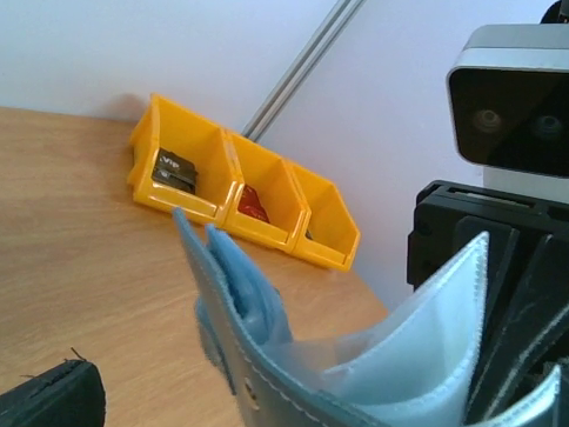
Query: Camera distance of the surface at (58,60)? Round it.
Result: 57 cm
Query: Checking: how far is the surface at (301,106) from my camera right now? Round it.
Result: 91 cm
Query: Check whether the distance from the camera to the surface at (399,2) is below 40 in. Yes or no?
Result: yes
